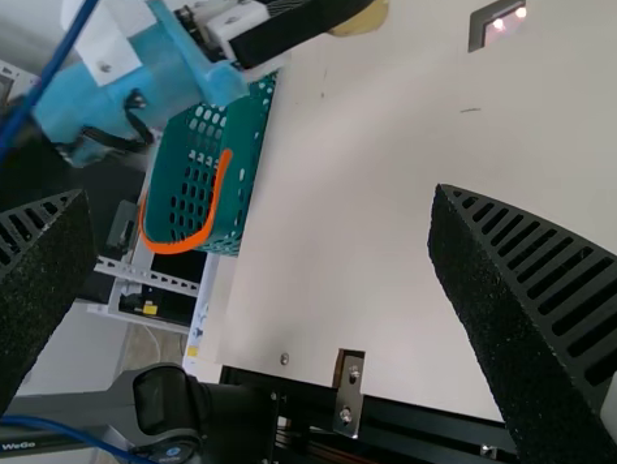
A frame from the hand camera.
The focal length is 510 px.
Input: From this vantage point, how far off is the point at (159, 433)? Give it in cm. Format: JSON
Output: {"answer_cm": 49.4}
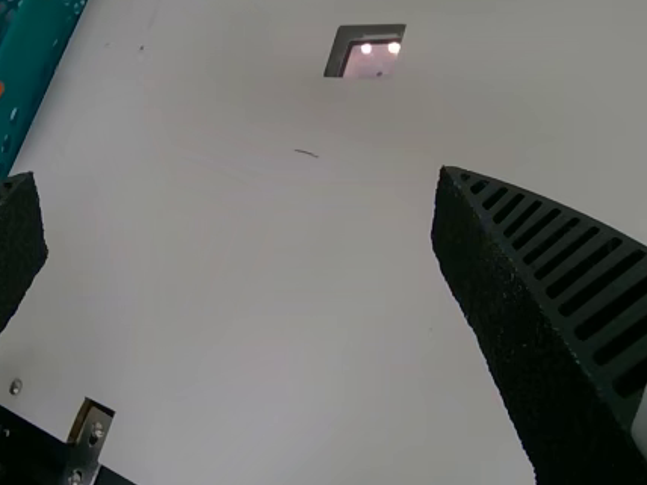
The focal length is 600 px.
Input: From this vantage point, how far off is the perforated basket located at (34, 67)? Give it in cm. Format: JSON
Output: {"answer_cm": 64.3}
